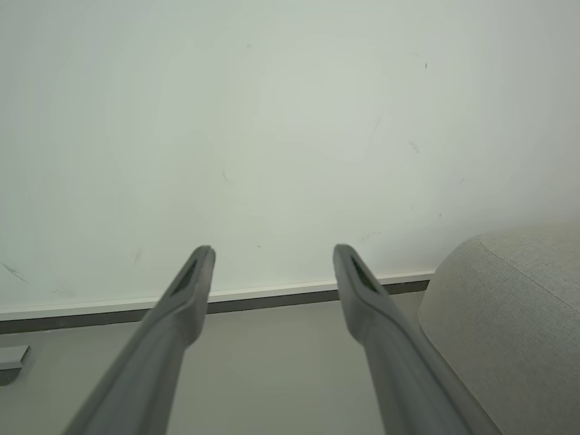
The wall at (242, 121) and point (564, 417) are 66.0 cm apart.
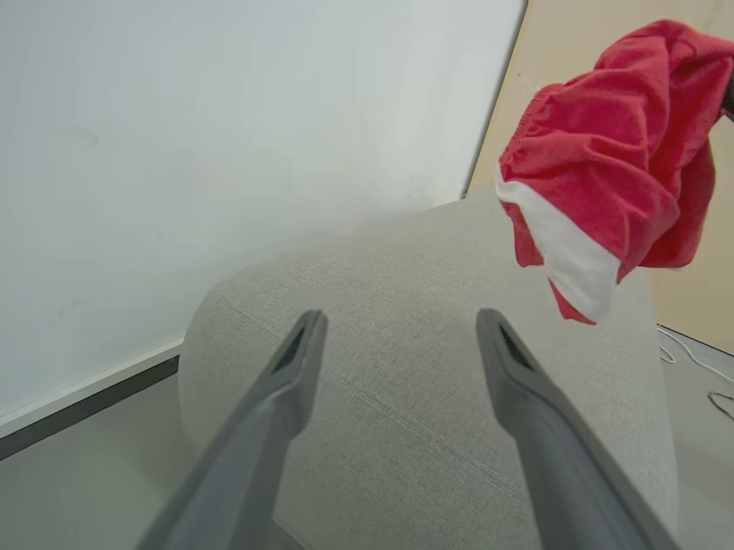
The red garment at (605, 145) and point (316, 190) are 72.3 cm apart.
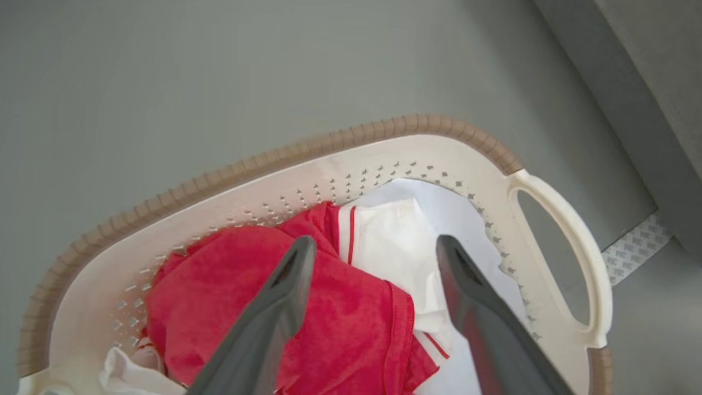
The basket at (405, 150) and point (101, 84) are 34.6 cm apart.
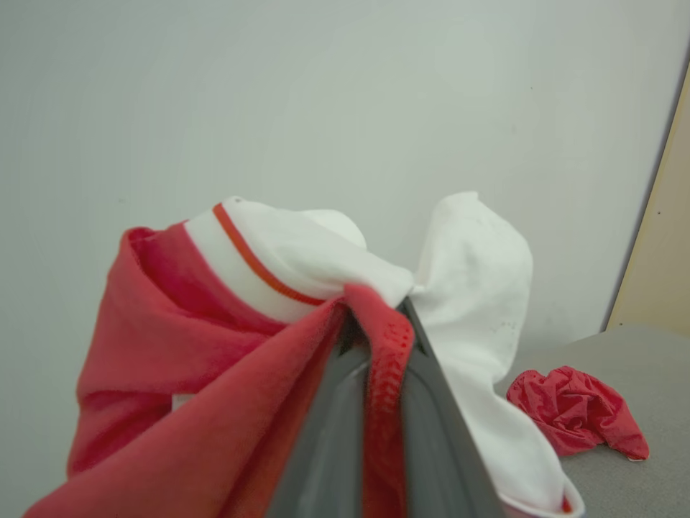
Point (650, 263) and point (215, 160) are 150.1 cm apart.
